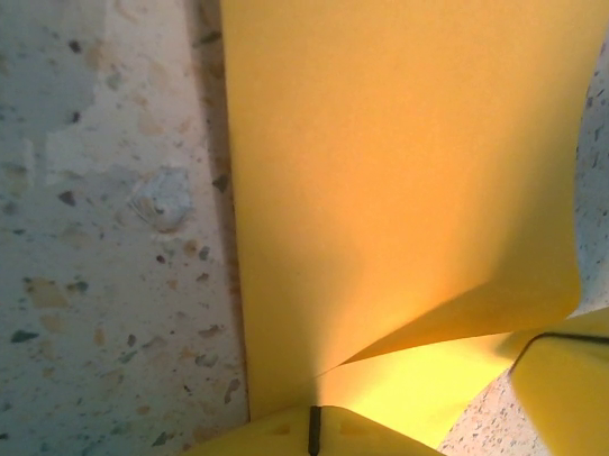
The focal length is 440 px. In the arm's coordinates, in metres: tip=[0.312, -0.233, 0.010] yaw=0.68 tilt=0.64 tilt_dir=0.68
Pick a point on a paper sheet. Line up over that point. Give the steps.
Paper sheet: pixel (398, 167)
Spot straight below the gripper: (309, 423)
Error right in the picture ≈ 0.019 m
Error up in the picture ≈ 0.053 m
Picture right, in the arm's axes = (cos(yaw), sin(yaw)) = (cos(0.68), sin(0.68)) = (0.778, 0.629)
Picture up, in the arm's axes = (-sin(yaw), cos(yaw)) = (-0.629, 0.778)
Move = error right · picture right + error up · picture up = 0.019 · (0.778, 0.629) + 0.053 · (-0.629, 0.778) = (-0.019, 0.053) m
Goal = tip + move = (0.312, -0.233) + (-0.019, 0.053) = (0.293, -0.180) m
Distance to move = √((-0.019)² + 0.053²) = 0.056 m
Lined up to begin with (within 0.02 m)? 0.056 ≥ 0.02, so no
